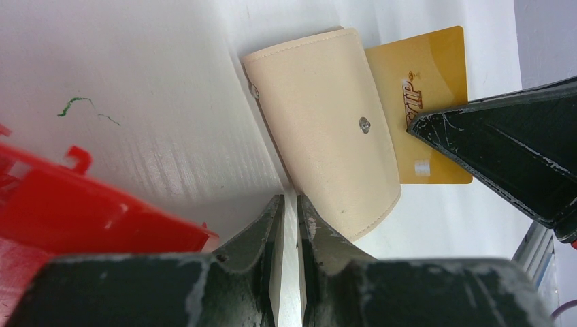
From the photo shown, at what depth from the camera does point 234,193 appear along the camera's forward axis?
0.454ft

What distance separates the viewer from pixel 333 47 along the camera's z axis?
15.1 centimetres

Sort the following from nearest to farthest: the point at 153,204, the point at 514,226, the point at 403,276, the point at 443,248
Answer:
1. the point at 403,276
2. the point at 153,204
3. the point at 443,248
4. the point at 514,226

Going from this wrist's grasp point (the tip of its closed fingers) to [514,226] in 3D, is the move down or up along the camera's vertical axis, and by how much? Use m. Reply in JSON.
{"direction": "down", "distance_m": 0.065}

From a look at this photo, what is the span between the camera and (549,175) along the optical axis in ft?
0.44

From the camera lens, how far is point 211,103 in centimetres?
13.1

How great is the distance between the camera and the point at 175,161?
0.12 m

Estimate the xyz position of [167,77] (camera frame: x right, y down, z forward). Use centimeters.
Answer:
(-5.1, -3.6, 12.0)

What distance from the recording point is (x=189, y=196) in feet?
0.41

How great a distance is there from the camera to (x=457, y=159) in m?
0.16

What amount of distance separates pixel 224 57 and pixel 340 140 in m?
0.07

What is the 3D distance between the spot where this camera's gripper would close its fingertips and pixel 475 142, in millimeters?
100

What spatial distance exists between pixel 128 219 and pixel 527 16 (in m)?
0.52

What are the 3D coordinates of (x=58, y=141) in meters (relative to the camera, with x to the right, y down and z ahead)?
(-0.080, -0.008, 0.098)

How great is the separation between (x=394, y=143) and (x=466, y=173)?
0.138ft

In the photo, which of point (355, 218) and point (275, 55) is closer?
point (275, 55)

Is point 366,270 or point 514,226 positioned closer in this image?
point 366,270

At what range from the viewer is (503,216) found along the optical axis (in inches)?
14.43

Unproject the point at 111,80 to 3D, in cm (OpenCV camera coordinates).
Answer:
(-6.7, -3.1, 10.8)

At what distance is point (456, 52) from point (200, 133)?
0.429 ft

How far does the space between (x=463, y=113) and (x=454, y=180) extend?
0.128 ft

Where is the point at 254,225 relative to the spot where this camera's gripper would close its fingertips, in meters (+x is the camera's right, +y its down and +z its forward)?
(-0.011, 0.002, -0.049)

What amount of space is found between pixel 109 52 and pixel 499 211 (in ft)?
1.38

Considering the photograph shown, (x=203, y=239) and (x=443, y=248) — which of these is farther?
(x=443, y=248)

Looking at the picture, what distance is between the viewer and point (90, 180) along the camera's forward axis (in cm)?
10.1

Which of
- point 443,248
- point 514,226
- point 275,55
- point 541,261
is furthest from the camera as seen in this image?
point 541,261

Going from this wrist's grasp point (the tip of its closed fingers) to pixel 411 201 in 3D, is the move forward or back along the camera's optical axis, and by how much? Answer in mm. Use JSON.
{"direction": "forward", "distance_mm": 85}
